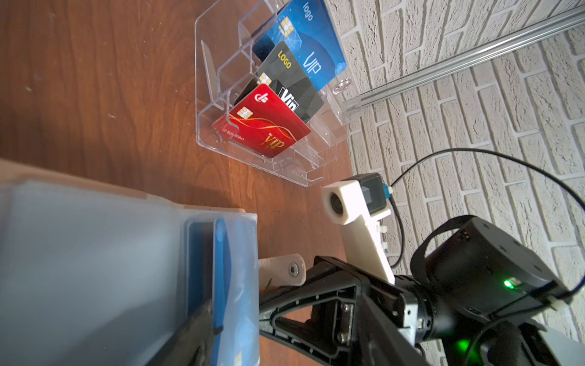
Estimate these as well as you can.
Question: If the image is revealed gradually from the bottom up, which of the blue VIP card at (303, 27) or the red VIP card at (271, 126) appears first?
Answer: the red VIP card

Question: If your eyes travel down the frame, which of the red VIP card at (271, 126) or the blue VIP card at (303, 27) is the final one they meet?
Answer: the red VIP card

